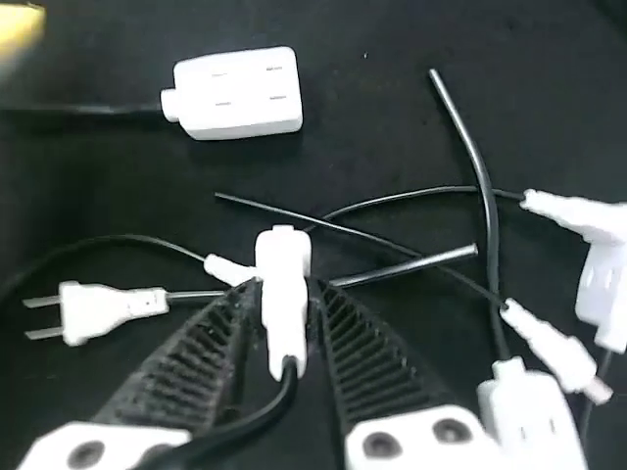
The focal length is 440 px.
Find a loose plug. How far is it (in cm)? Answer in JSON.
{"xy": [93, 308], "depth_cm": 17.9}
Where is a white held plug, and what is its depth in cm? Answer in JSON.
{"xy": [282, 257], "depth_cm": 13.1}
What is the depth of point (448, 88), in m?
0.197
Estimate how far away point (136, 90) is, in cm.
19.2
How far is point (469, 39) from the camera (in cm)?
19.9
